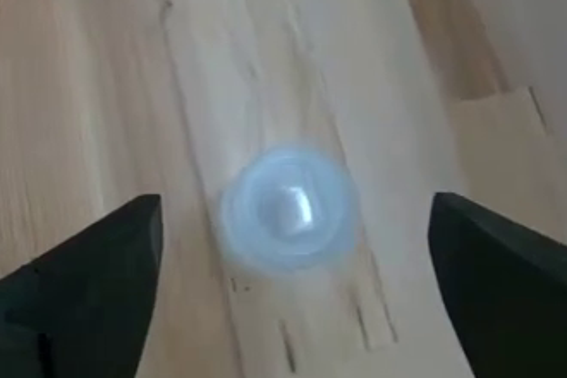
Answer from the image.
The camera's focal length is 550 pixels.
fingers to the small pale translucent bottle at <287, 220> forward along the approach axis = 77 mm
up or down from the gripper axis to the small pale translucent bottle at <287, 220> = down
